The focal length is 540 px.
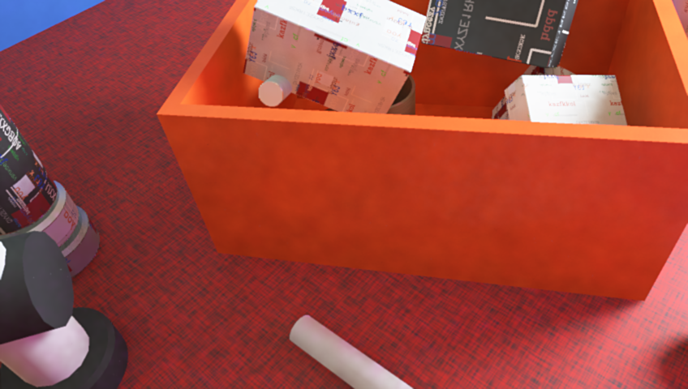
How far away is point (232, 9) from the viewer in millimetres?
506

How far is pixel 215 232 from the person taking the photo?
1.637 feet

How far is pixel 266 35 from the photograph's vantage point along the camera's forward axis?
42.2cm

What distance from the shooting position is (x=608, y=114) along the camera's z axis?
41.9 cm

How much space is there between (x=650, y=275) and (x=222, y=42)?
1.307 ft

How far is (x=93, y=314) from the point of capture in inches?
17.56

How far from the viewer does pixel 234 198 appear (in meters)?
0.457

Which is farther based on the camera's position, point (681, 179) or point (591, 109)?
point (591, 109)

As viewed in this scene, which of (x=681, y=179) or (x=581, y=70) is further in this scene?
(x=581, y=70)

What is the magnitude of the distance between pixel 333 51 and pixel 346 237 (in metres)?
0.155

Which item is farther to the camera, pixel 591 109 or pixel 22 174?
pixel 22 174

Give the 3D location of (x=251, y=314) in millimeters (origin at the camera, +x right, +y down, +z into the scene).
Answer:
(-81, 106, 472)

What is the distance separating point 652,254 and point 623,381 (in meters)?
0.096

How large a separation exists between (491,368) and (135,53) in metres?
0.676

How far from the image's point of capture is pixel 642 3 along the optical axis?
47.1cm

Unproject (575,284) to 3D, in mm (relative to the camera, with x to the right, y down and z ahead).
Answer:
(192, 75, 446)

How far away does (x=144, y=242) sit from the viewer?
0.543 m
